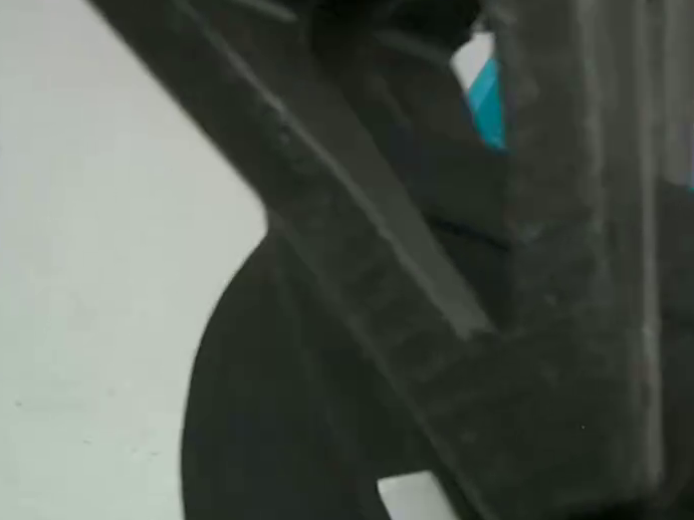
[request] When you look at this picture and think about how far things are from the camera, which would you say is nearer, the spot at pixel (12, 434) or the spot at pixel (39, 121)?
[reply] The spot at pixel (12, 434).
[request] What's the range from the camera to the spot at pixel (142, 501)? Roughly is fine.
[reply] 0.37 meters.
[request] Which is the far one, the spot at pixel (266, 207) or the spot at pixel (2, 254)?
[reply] The spot at pixel (2, 254).
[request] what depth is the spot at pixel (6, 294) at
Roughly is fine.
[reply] 0.39 meters.
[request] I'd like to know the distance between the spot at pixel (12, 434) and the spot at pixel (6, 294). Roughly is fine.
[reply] 0.07 meters.
